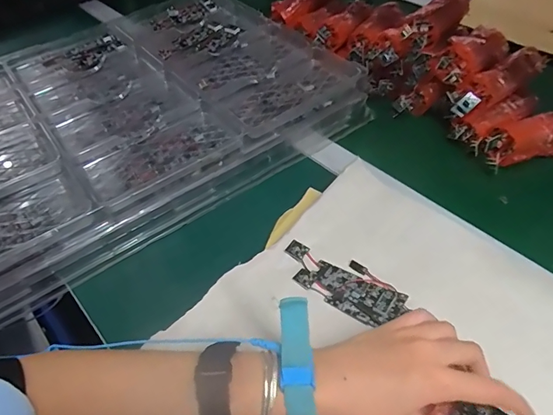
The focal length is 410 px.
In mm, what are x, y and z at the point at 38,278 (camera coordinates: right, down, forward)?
(-218, 64, 363)

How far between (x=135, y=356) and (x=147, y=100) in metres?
0.339

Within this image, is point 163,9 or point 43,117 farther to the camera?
point 163,9

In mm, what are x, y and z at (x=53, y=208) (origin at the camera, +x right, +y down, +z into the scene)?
(-230, 1, 410)

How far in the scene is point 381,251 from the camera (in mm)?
398

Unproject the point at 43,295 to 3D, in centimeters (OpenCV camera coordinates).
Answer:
(-21.9, 8.3, 37.5)

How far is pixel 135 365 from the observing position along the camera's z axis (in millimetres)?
306

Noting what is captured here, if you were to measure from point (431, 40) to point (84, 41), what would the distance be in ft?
1.683

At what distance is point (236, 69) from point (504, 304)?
42.4cm

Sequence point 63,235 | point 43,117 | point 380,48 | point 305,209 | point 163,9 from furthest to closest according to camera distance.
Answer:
1. point 163,9
2. point 380,48
3. point 43,117
4. point 305,209
5. point 63,235

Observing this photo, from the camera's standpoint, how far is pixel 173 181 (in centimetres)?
41.7

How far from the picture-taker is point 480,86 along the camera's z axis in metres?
0.502

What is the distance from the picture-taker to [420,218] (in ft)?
1.370

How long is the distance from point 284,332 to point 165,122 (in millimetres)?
308

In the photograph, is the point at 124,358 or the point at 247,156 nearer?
the point at 124,358

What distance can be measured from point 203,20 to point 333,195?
40.6cm

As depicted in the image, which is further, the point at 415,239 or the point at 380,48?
the point at 380,48

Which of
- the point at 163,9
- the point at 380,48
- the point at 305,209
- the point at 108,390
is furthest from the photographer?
the point at 163,9

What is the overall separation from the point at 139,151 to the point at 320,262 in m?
0.243

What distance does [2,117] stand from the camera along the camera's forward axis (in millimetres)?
514

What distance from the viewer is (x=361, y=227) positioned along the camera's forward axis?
0.410 meters

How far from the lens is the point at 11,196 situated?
410 mm

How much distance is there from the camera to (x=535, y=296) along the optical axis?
1.205 ft
